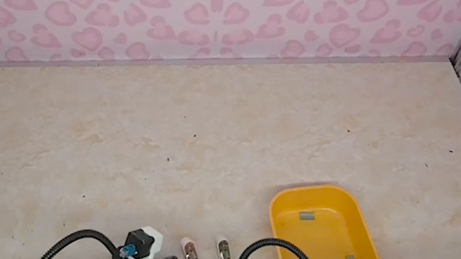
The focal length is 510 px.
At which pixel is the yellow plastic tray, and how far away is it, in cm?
(328, 223), 96.2 cm
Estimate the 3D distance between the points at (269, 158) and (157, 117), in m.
0.263
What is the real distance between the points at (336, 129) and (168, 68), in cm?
41.3
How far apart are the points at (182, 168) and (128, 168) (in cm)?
11.1
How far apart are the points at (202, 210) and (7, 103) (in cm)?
52.3
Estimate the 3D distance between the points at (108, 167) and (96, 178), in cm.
3.5
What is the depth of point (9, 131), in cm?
111.9
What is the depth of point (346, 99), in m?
1.178
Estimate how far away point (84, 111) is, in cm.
114.7
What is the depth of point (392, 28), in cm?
120.3
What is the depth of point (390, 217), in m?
0.975
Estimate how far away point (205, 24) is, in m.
1.190
